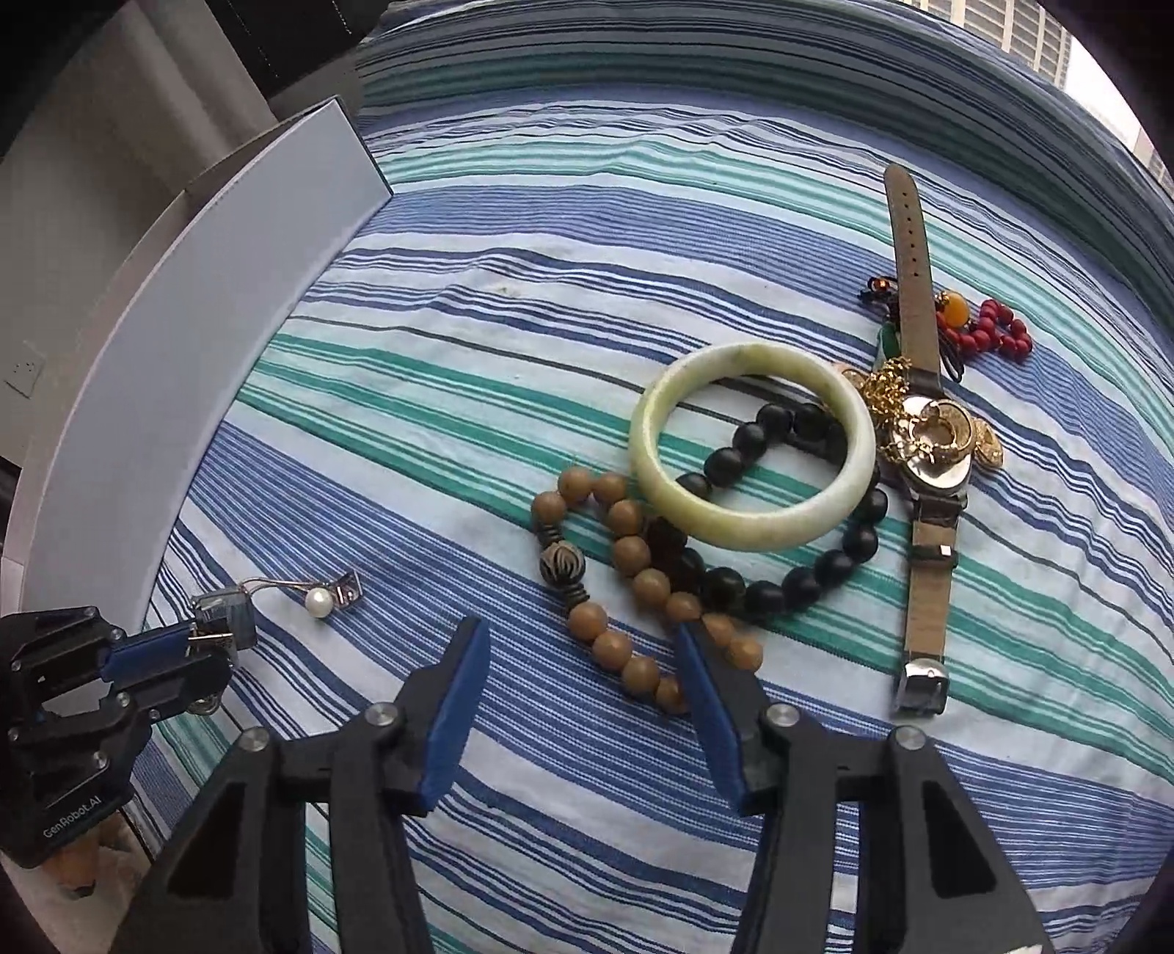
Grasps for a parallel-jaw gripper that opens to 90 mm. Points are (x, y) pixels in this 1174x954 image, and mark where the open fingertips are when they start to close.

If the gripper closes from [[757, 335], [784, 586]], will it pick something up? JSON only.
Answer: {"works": true}

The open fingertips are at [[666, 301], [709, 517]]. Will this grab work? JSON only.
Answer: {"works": false, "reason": "finger_hits_object"}

